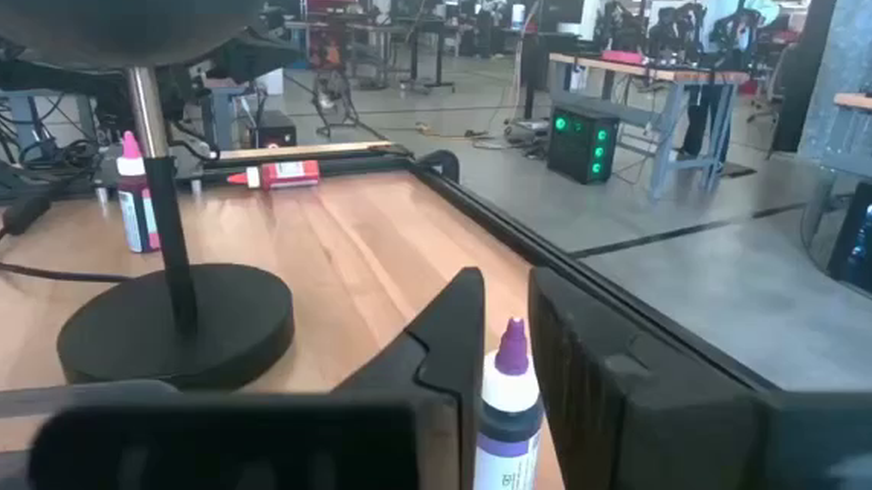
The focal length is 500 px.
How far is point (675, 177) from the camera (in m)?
3.643
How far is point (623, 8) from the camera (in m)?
3.433
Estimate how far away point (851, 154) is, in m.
2.470
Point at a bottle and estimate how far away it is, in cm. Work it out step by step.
Location: (133, 183)
Edges: (123, 140), (145, 251)
Size in pixels = sqrt((145 - 123)^2 + (251 - 140)^2) = 113 px
Physical size ≈ 10.9 cm
Depth = focal length * physical size / size in pixels = 500 * 10.9 / 113 = 48.2 cm
